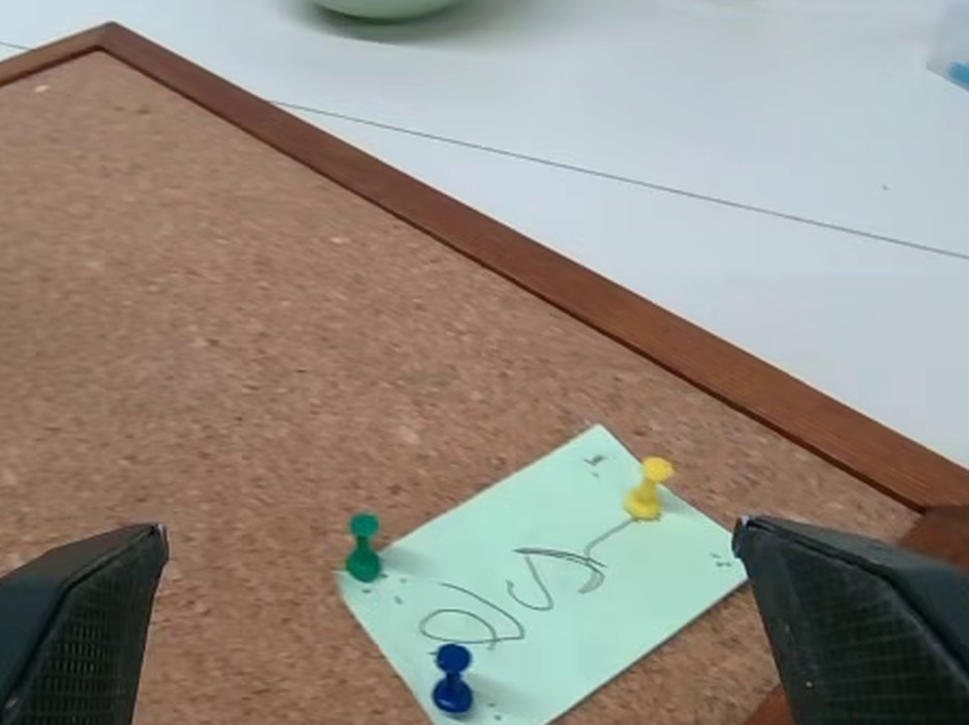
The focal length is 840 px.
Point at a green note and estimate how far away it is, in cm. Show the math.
Location: (550, 589)
Endpoints: (481, 492), (614, 679)
Apparent size = √((614 − 481)² + (679 − 492)²) = 229 px
Actual size ≈ 5.0 cm
Depth = focal length × actual size / apparent size = 840 × 5.0 / 229 = 18.3 cm
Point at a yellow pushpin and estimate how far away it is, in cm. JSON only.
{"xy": [649, 486], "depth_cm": 17.8}
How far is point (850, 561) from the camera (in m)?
0.081
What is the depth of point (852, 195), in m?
0.281
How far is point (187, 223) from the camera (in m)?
0.268
